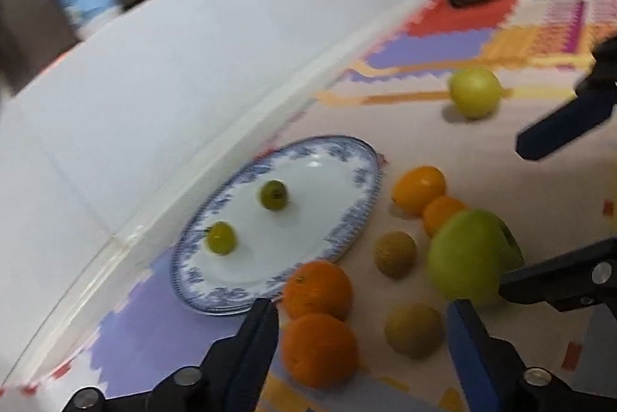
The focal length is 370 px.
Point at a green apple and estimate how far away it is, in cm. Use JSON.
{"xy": [469, 255], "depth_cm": 16.2}
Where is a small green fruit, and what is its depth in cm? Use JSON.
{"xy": [273, 196], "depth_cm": 32.7}
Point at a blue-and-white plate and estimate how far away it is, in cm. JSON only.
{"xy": [333, 174], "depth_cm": 33.9}
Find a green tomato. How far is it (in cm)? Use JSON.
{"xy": [220, 239], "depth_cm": 30.7}
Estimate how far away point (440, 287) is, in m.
0.174
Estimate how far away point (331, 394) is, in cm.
18.1
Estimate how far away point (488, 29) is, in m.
0.506
